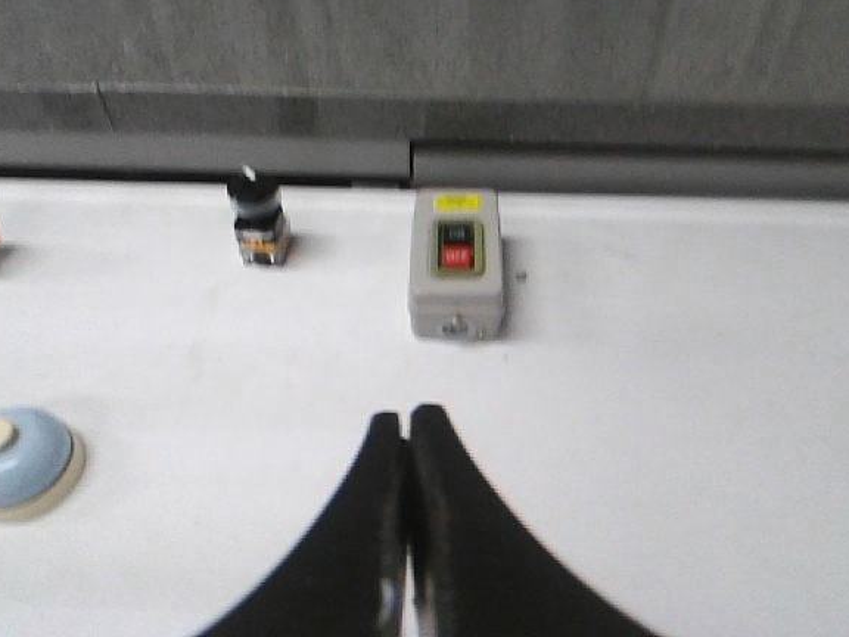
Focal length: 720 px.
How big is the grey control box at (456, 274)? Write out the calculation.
Physical size ≈ 10.2 cm
Opposite edges: (456, 190), (456, 338)
Size in pixels = 338 - 190 = 148 px
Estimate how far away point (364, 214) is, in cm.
55.5
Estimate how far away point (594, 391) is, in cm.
43.9
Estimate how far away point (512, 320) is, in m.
0.479
